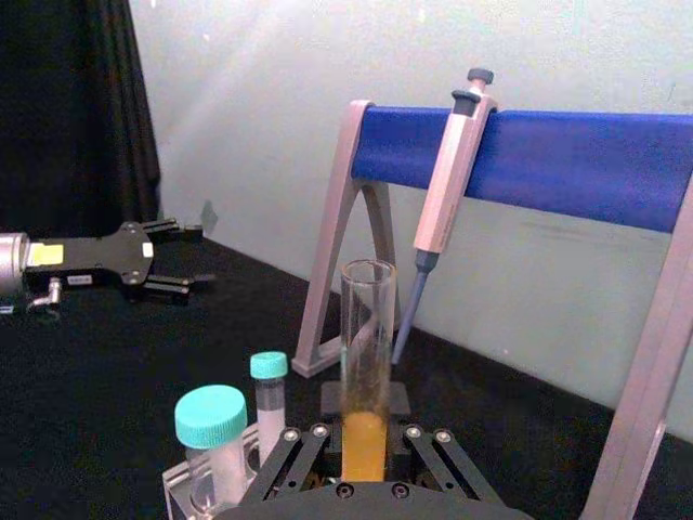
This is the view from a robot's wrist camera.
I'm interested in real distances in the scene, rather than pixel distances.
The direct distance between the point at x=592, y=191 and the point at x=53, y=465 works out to 433 mm.
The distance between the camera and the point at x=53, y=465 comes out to 323 mm.
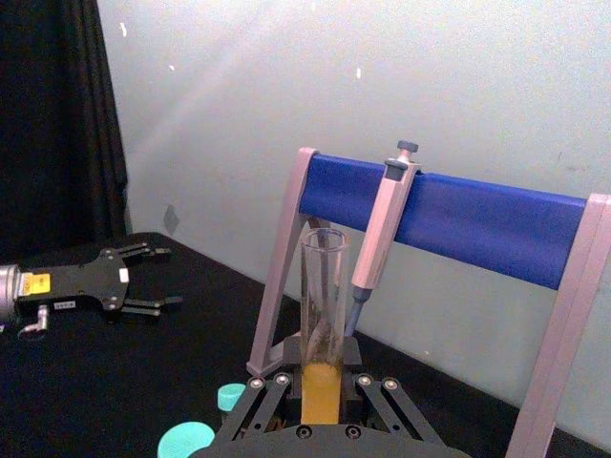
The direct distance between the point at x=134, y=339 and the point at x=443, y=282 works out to 419 mm.
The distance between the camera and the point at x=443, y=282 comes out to 464 mm.
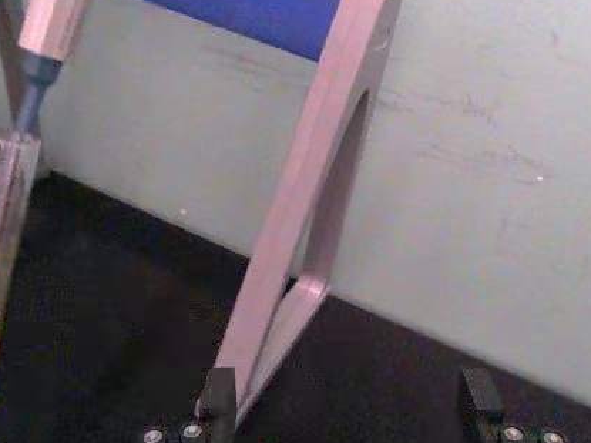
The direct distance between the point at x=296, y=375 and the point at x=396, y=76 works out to 218 mm.
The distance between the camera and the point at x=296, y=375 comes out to 375 mm.
